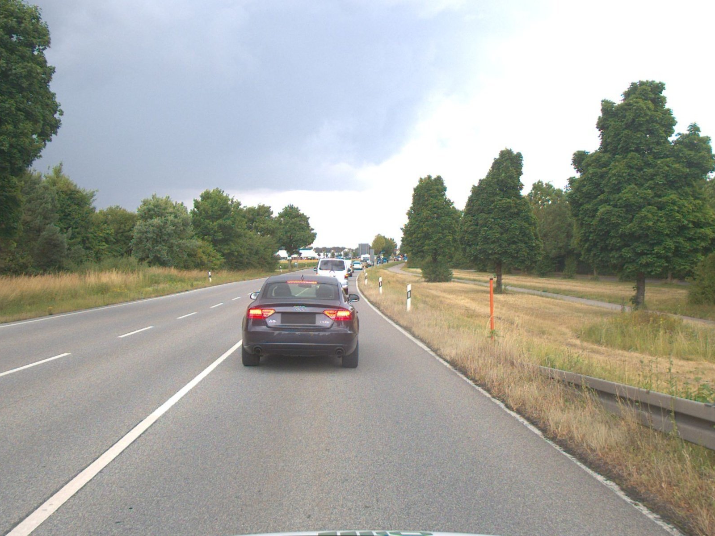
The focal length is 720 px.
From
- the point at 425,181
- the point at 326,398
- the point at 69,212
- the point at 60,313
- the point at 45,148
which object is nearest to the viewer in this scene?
the point at 326,398

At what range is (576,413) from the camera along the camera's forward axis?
7.17 m

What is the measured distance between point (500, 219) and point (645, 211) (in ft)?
70.5

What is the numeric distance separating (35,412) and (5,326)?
39.0 ft

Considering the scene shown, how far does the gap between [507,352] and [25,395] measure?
677 cm

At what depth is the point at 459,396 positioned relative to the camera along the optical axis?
889 centimetres

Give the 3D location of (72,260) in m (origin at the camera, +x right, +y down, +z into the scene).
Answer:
(-18.38, -0.47, 45.99)

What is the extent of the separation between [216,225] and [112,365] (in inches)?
2713

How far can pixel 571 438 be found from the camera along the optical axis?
658cm

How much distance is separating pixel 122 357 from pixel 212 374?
2.62 metres

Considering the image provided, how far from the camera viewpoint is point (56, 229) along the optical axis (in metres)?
42.5

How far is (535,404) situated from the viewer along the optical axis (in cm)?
795

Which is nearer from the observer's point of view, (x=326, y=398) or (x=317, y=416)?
(x=317, y=416)

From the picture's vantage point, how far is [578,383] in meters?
7.88

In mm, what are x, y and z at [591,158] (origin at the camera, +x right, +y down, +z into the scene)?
(11098, -4967, 34531)

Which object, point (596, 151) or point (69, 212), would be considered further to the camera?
point (69, 212)

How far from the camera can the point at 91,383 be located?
9416 mm

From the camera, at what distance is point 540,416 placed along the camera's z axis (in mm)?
7532

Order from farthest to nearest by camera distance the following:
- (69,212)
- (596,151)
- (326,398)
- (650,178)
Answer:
1. (69,212)
2. (596,151)
3. (650,178)
4. (326,398)

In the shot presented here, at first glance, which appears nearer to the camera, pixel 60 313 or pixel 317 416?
pixel 317 416

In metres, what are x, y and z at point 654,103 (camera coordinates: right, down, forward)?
(13.88, -7.33, 34.10)

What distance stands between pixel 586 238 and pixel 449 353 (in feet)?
77.7

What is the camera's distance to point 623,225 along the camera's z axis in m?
32.2
